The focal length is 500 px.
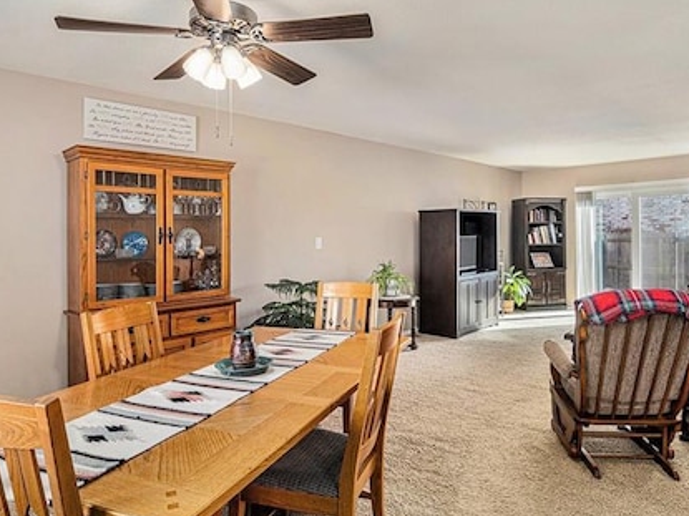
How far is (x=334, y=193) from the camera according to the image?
5159 millimetres

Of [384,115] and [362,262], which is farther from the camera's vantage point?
[362,262]

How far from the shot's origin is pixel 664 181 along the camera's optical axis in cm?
673

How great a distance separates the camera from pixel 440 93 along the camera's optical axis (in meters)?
3.70

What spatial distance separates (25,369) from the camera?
126 inches

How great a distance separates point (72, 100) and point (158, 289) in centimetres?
140

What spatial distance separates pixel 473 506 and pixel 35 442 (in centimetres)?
195

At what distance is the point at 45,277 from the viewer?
128 inches

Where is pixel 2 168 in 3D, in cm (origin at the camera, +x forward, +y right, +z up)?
(306, -211, 56)

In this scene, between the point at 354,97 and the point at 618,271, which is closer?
the point at 354,97

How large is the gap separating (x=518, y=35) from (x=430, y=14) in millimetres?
573

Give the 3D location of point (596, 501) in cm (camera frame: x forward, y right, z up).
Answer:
(232, 115, -111)

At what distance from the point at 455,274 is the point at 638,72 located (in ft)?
10.1

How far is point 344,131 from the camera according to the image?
16.7 ft

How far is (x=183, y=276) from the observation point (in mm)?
3601

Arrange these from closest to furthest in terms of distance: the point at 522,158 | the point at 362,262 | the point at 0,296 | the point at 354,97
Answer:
the point at 0,296, the point at 354,97, the point at 362,262, the point at 522,158

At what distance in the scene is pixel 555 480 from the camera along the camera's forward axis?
8.30 feet

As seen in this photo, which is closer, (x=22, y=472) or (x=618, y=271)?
(x=22, y=472)

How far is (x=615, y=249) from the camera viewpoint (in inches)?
289

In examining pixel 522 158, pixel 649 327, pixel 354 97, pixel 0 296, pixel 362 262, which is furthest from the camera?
pixel 522 158

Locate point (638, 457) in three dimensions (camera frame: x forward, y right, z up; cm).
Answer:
(271, 157, -106)

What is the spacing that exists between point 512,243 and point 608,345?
5.66 metres

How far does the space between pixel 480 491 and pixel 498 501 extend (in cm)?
11
